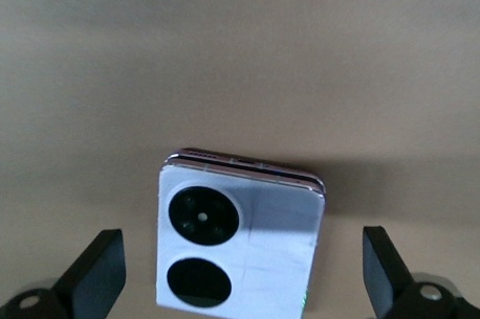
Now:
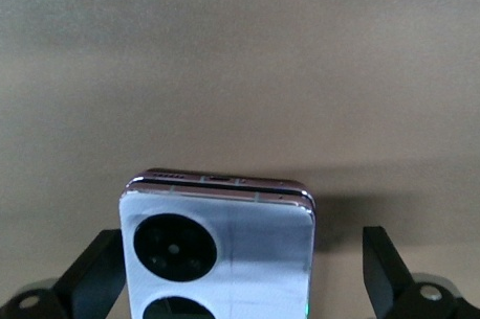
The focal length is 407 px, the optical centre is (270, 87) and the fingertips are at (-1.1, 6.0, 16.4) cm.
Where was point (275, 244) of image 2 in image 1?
[288, 220]
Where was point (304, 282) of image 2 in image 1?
[309, 255]
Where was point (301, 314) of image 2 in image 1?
[303, 282]
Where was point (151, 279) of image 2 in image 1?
[179, 241]
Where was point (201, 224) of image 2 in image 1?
[229, 198]
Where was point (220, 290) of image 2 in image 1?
[237, 255]
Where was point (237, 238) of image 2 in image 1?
[257, 212]
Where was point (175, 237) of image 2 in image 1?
[205, 207]
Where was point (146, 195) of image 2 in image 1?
[183, 169]
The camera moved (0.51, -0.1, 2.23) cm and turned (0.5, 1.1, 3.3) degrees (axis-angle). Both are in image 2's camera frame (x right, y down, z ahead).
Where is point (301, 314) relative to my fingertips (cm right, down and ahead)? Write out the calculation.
Match in image 1: (303, 282)
Lens distortion: small
Corrected for the turn = (303, 282) rotated by (-0.5, -1.1, -3.3) degrees = (307, 284)
Parallax in y = 284 - 314 = -30 px
Pixels from centre = 284 - 87 = 197 px
Depth = (focal length * move down - pixels from centre * move ahead) / parallax = (407 * (-0.1) - 197 * 2.23) / (-30) = (-40.7 - 439.31) / (-30) = -480.01 / (-30) = 16.0 cm
Right of the camera = (x - centre x) * depth / focal length = (301 - 270) * 16.0 / 407 = 1.2 cm
Down from the camera = (y - centre y) * depth / focal length = (314 - 87) * 16.0 / 407 = 8.9 cm
Offset = (right, down, depth) - fingertips = (1.2, 8.9, 16.0) - (-1.1, 6.0, 16.4) = (2.3, 2.9, -0.4) cm
Between the fingers? no
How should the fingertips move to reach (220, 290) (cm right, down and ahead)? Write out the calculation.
Match in image 1: (237, 255)
Lens distortion: small
Corrected for the turn = (237, 255) rotated by (-0.5, -1.1, -3.3) degrees = (239, 261)
Parallax in y = 261 - 290 = -29 px
Pixels from centre = 261 - 87 = 174 px
Depth = (focal length * move down - pixels from centre * move ahead) / parallax = (407 * (-0.1) - 174 * 2.23) / (-29) = (-40.7 - 388.02) / (-29) = -428.72 / (-29) = 14.8 cm
Right of the camera = (x - centre x) * depth / focal length = (220 - 270) * 14.8 / 407 = -1.8 cm
Down from the camera = (y - centre y) * depth / focal length = (290 - 87) * 14.8 / 407 = 7.4 cm
Offset = (right, down, depth) - fingertips = (-1.8, 7.4, 14.8) - (-1.1, 6.0, 16.4) = (-0.7, 1.4, -1.6) cm
Between the fingers? maybe
